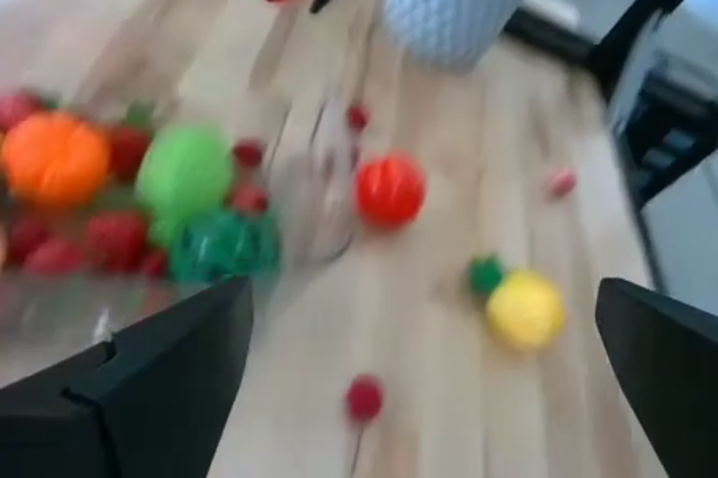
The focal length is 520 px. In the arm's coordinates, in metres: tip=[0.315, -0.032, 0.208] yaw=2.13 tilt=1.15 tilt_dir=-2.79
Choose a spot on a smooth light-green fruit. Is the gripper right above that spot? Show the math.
Smooth light-green fruit: at (187, 171)
Where the gripper would land: below the image
Offset right in the image ≈ -0.067 m
Offset up in the image ≈ 0.156 m
Image right, in the arm's axes = (cos(yaw), sin(yaw)) = (cos(2.13), sin(2.13)) = (-0.531, 0.848)
Image up, in the arm's axes = (-sin(yaw), cos(yaw)) = (-0.848, -0.531)
Move = offset right × image right + offset up × image up = -0.067 × (-0.531, 0.848) + 0.156 × (-0.848, -0.531) = (-0.097, -0.140) m
Target = tip + move = (0.315, -0.032) + (-0.097, -0.140) = (0.218, -0.172) m
Distance to move = √((-0.097)² + (-0.140)²) = 0.170 m
Lined up (within 0.02 m)? 0.170 ≥ 0.02, so no
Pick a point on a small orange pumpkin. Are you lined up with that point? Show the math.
Small orange pumpkin: at (55, 150)
Where the gripper would land: below the image
Offset right in the image ≈ -0.135 m
Offset up in the image ≈ 0.150 m
Image right, in the arm's axes = (cos(yaw), sin(yaw)) = (cos(2.13), sin(2.13)) = (-0.531, 0.848)
Image up, in the arm's axes = (-sin(yaw), cos(yaw)) = (-0.848, -0.531)
Move = offset right × image right + offset up × image up = -0.135 × (-0.531, 0.848) + 0.150 × (-0.848, -0.531) = (-0.056, -0.194) m
Target = tip + move = (0.315, -0.032) + (-0.056, -0.194) = (0.259, -0.226) m
Distance to move = √((-0.056)² + (-0.194)²) = 0.202 m
Lined up (within 0.02 m)? 0.202 ≥ 0.02, so no
